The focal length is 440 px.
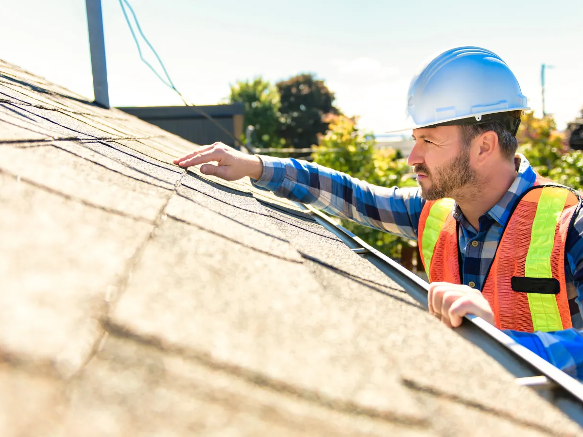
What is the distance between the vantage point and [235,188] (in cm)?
227

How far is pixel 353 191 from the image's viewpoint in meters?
3.20

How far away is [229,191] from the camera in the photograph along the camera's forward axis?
2.02m

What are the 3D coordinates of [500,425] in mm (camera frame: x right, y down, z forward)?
(308, 305, 645)

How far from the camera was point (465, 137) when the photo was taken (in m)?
2.44

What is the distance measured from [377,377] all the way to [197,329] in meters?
0.27

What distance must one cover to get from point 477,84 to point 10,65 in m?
3.41

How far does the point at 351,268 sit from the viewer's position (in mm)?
1419

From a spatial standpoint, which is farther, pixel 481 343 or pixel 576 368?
pixel 576 368

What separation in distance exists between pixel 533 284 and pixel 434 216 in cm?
91

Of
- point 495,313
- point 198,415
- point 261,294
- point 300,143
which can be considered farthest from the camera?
point 300,143

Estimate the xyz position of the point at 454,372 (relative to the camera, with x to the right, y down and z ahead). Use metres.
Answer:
(0.29, 0.27, 0.77)

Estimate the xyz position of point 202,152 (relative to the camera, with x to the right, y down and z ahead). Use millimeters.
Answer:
(-475, -352, 2392)

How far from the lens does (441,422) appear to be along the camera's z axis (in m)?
0.61

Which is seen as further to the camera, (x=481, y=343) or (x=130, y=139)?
(x=130, y=139)

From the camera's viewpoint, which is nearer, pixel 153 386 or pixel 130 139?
pixel 153 386

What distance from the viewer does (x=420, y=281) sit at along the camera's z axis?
1512mm

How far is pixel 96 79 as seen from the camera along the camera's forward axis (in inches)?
172

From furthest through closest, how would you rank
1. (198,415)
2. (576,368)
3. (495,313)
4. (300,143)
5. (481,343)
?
1. (300,143)
2. (495,313)
3. (576,368)
4. (481,343)
5. (198,415)

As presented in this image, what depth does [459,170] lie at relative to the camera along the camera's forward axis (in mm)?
2446

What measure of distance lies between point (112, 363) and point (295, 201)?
8.98 ft

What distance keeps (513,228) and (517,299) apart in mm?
345

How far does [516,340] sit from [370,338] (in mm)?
736
